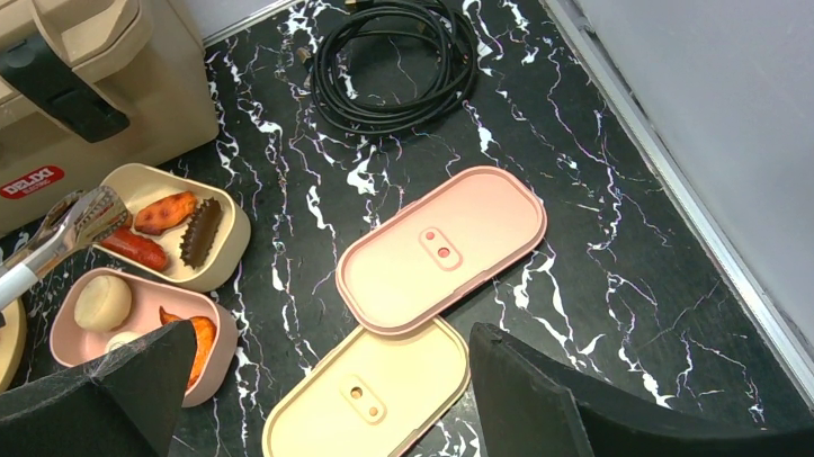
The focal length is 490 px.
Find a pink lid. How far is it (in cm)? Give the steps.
Pixel: (470, 227)
Edges: (351, 308), (527, 189)
Size in pixels = √((527 − 351)² + (308 − 189)²) = 212 px
Real size ≈ 18.6 cm
Depth = focal length × real size ÷ size in pixels = 490 × 18.6 ÷ 212 = 43.0 cm
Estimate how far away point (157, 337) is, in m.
0.124
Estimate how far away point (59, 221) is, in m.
0.442
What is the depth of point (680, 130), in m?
0.401
